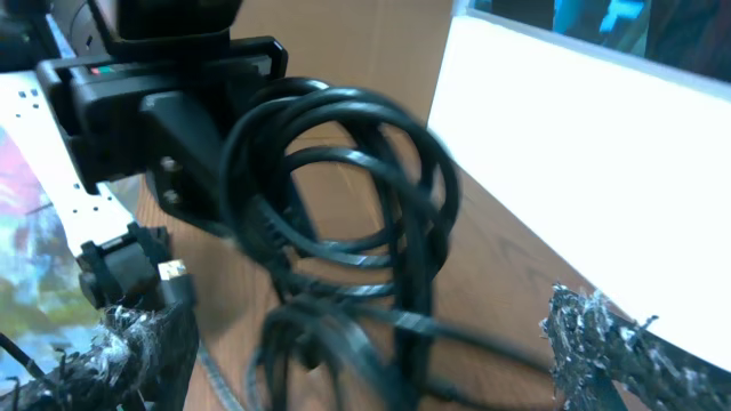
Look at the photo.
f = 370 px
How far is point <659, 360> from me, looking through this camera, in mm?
62 mm, roughly.

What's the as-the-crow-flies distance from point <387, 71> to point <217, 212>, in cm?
About 96.5 cm apart.

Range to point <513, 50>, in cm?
Looks like 83.4 cm.

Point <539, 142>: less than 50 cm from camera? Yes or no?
No.

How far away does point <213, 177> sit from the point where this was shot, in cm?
Looks like 13.5 cm.

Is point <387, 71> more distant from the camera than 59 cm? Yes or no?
Yes.

